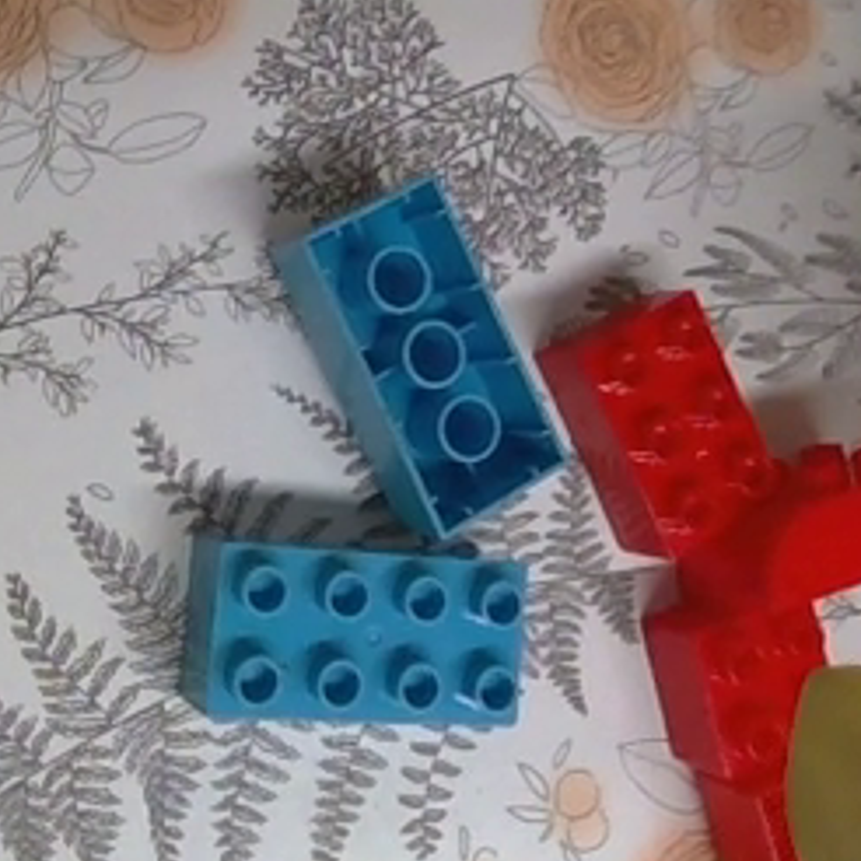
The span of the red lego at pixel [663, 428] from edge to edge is 34 mm.
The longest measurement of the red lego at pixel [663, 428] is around 49 mm.
